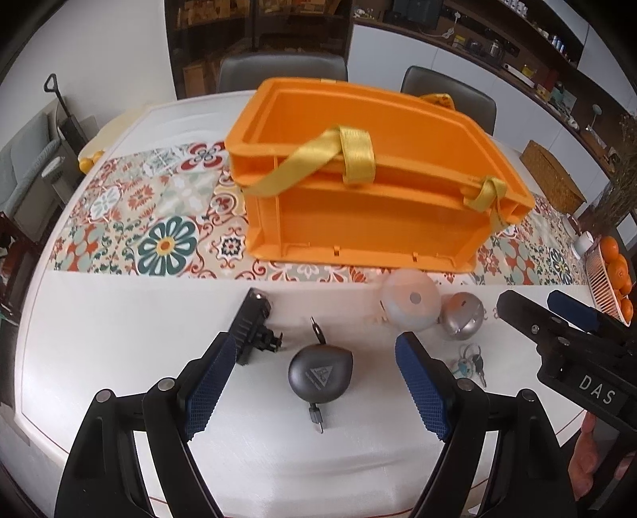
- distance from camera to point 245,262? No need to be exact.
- 11 inches.
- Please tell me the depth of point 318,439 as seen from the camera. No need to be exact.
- 7 inches.
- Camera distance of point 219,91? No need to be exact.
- 21 inches.
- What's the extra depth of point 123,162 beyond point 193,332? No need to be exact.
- 5 inches.
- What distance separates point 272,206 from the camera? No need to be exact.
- 8 inches.
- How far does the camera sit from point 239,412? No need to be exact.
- 8 inches.
